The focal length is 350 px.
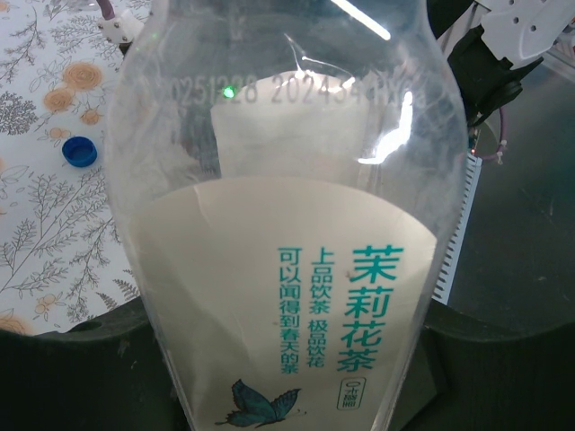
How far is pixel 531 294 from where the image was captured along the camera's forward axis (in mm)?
452

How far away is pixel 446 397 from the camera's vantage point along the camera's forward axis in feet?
0.195

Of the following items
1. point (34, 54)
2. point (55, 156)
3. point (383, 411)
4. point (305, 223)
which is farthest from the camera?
point (34, 54)

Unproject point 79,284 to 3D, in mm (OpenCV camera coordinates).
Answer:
(-193, 64, 329)

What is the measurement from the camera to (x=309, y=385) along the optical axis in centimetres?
7.0

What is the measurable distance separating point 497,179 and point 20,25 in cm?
64.9

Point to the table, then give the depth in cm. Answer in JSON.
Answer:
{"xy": [36, 251], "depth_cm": 33.0}

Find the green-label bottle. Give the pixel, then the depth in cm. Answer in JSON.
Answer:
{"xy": [287, 269], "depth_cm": 5.7}

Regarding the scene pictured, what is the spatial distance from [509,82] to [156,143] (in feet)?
1.460

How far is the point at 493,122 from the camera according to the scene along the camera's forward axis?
1.805ft

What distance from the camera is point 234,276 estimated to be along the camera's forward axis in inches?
2.30

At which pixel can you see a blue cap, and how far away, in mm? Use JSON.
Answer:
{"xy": [78, 152], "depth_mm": 367}

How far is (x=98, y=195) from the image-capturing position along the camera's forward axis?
36.2 cm

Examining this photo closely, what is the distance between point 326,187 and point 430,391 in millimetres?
42

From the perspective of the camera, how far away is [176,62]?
6.0 centimetres

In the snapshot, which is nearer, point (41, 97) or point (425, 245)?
point (425, 245)

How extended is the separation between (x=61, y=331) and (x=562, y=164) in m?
0.711

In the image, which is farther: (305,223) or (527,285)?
(527,285)

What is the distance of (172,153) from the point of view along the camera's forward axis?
0.188 feet

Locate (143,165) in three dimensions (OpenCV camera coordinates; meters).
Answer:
(-0.024, -0.009, 0.060)
